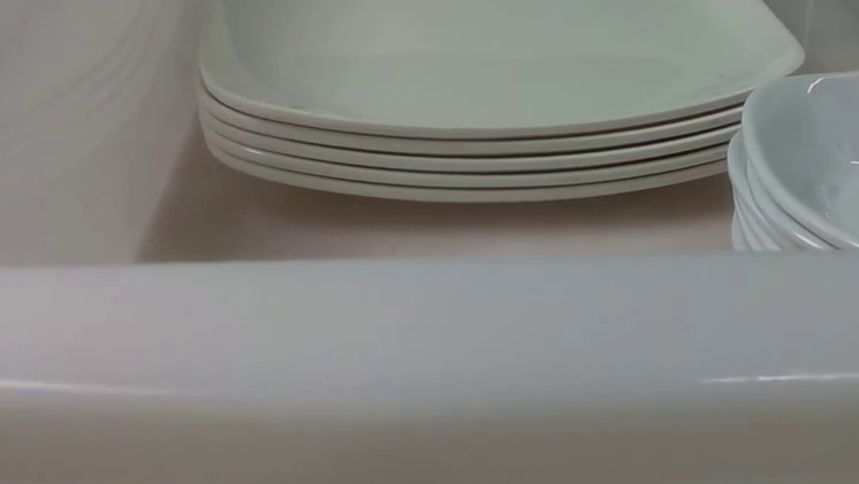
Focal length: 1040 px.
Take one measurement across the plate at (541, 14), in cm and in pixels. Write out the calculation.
Physical size ~ 22.2 cm
Edge pixels: (209, 16), (771, 12)
Apparent size = sqrt((771 - 209)**2 + (16 - 12)**2) = 562 px
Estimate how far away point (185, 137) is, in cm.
39.6
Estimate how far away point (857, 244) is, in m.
0.26
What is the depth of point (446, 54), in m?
0.43
